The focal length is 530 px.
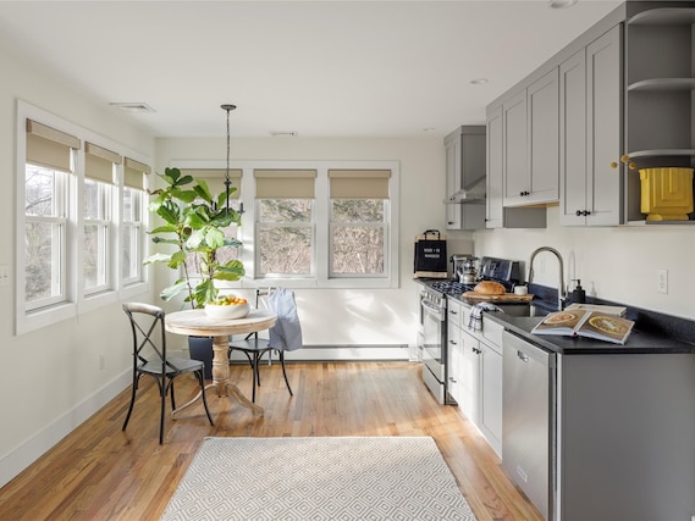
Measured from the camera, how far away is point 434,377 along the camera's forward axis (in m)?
4.67

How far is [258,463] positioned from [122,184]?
9.52ft

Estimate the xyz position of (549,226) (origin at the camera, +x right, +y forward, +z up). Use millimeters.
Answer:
(1543, 4094, 262)

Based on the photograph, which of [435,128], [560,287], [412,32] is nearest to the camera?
[412,32]

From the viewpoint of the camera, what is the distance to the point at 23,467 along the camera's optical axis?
3.19 m

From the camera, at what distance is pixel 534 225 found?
13.7ft

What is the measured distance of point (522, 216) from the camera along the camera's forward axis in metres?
4.18

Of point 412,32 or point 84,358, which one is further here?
point 84,358

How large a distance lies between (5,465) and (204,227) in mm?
2490

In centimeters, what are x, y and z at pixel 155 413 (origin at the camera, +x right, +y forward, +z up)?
(-153, 420, -122)

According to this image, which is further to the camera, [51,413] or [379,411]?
[379,411]

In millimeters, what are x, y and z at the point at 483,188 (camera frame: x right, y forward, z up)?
(1221, 4806, 649)

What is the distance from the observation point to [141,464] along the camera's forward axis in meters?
3.26

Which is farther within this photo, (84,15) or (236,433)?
(236,433)

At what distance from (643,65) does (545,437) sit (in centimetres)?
179

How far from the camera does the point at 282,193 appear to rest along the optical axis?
587cm

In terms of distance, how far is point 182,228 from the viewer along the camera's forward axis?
203 inches

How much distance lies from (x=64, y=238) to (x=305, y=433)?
7.47ft

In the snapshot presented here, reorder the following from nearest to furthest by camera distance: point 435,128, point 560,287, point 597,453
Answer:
point 597,453 → point 560,287 → point 435,128

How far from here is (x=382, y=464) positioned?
10.8 feet

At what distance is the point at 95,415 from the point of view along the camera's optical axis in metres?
4.17

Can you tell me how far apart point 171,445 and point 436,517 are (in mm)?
1859

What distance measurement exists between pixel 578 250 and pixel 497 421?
1281mm
